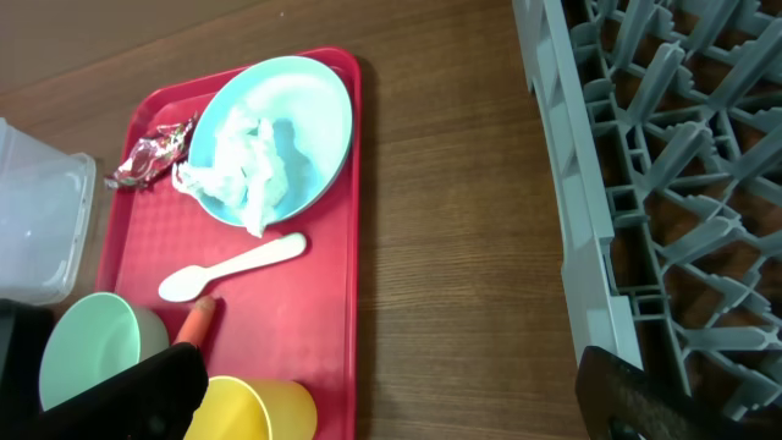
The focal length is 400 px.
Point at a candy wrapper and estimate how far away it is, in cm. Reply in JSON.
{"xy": [159, 150], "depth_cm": 44.4}
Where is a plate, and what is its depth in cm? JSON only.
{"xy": [291, 91], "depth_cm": 41.8}
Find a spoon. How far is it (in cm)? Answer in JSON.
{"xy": [180, 287], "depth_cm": 38.0}
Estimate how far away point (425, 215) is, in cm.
33.8
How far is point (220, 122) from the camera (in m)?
0.434
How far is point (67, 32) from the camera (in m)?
0.606
